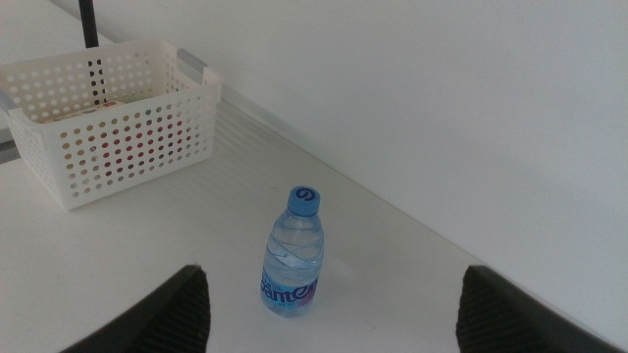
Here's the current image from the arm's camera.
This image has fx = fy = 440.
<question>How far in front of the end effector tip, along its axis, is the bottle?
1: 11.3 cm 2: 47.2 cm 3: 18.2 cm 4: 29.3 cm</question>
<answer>4</answer>
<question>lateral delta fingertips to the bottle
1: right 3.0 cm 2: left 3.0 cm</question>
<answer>2</answer>
